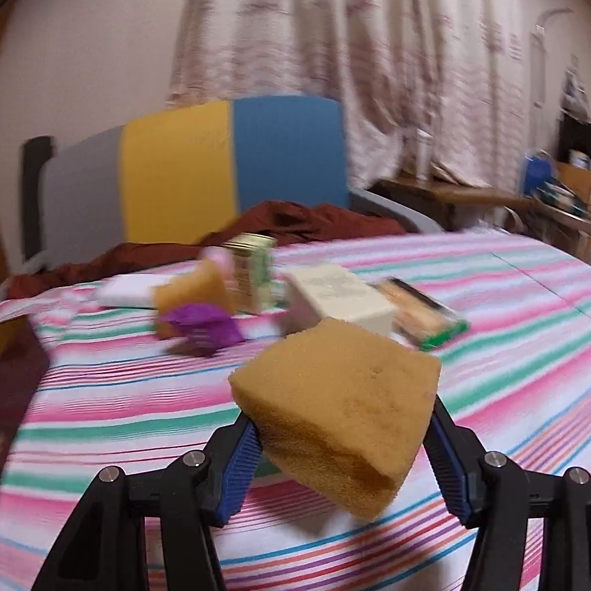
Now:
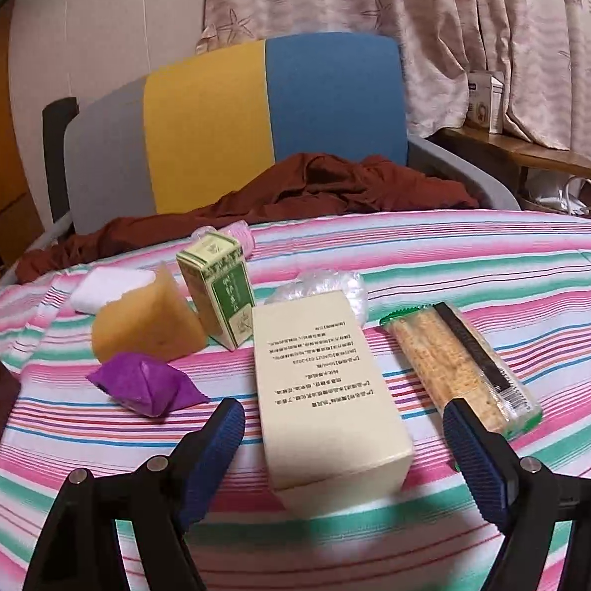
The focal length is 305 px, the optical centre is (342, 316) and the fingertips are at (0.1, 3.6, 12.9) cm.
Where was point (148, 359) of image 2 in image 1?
[211, 306]
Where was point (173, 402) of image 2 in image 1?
[225, 339]
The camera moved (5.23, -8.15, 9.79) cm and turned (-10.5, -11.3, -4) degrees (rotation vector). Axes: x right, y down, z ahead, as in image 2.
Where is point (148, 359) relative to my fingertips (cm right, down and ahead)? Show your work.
Match in image 1: (211, 306)
Lens distortion: too large to triangulate
Depth by eye ≈ 14.5 cm
Right of the camera ≈ -10.9 cm
Down from the camera ≈ 2.4 cm
From the fingertips = (right, down, depth) - fingertips = (-10.9, 2.4, 14.5) - (0.1, 3.6, 12.9) = (-11.0, -1.2, 1.6) cm
Would the fingertips close on that exact spot? no
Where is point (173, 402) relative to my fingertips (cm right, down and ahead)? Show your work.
Match in image 1: (225, 339)
Lens distortion: too large to triangulate
Depth by eye ≈ 15.5 cm
Right of the camera ≈ -9.9 cm
Down from the camera ≈ 5.1 cm
From the fingertips = (right, down, depth) - fingertips = (-9.9, 5.1, 15.5) - (0.1, 3.6, 12.9) = (-10.0, 1.5, 2.6) cm
Would the fingertips close on that exact spot? no
